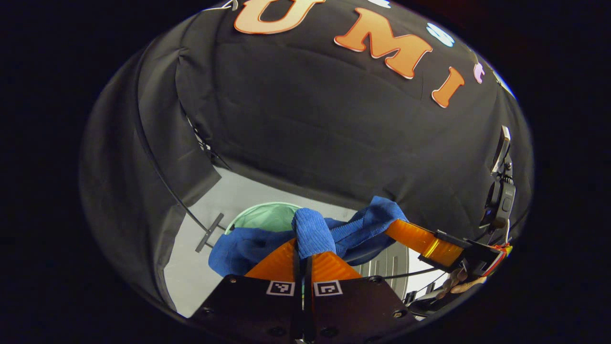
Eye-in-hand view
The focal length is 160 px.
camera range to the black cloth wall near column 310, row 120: 24 in
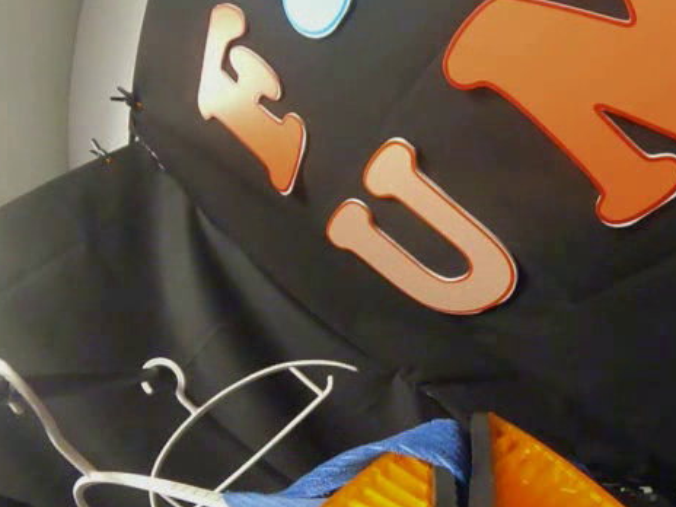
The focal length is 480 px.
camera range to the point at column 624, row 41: 14 in
